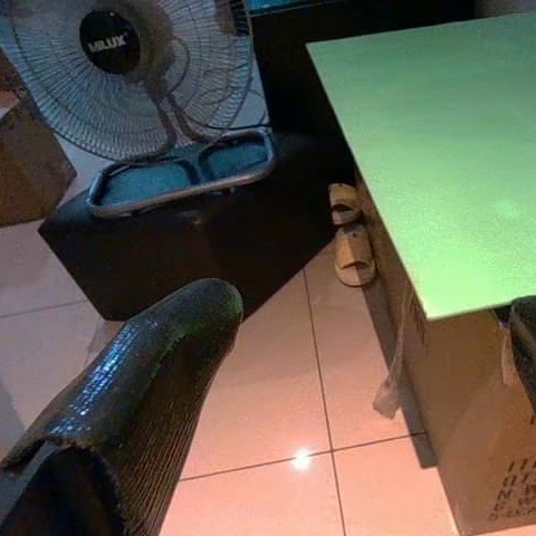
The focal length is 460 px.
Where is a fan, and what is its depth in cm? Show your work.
Position in the image: (141, 83)
Endpoints: (31, 110), (251, 69)
Apparent size = √((251 − 31)² + (110 − 69)²) = 224 px
Actual size ≈ 38.7 cm
Depth = focal length × actual size ÷ apparent size = 460 × 38.7 ÷ 224 = 79.5 cm
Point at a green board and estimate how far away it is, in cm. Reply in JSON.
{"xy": [510, 139], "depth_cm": 47.4}
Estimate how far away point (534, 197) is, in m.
0.40
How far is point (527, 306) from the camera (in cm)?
9.5
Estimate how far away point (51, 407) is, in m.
0.06
